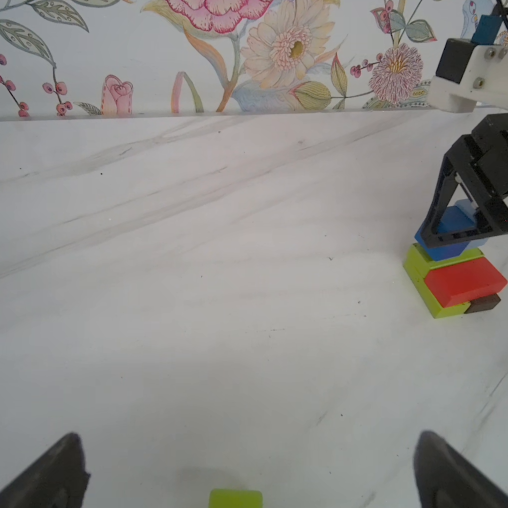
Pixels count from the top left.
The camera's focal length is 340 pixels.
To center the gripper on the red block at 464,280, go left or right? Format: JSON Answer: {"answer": "right"}
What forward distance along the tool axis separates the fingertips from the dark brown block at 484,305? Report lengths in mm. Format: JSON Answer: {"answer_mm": 188}
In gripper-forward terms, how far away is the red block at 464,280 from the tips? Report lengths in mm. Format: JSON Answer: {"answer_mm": 190}
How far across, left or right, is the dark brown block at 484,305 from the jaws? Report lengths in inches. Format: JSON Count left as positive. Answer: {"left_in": -8.3}
